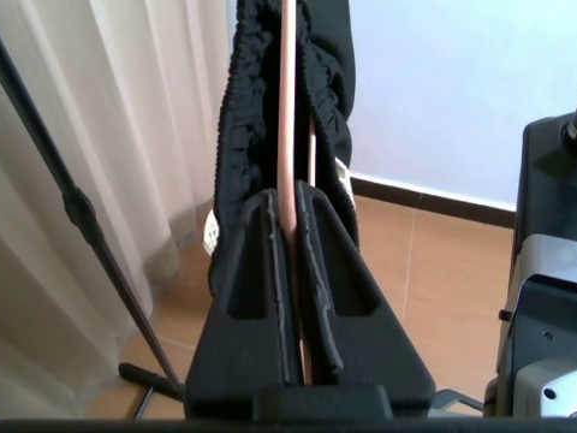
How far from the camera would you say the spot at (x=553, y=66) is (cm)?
Approximately 112.0 centimetres.

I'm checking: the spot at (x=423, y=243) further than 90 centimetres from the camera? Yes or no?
yes

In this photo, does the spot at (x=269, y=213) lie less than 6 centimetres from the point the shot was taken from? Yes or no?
no

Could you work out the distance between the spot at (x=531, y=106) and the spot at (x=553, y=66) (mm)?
It comes to 128 millimetres.

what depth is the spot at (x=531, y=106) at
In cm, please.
122.0 centimetres.

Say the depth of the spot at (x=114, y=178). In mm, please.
908 millimetres from the camera.

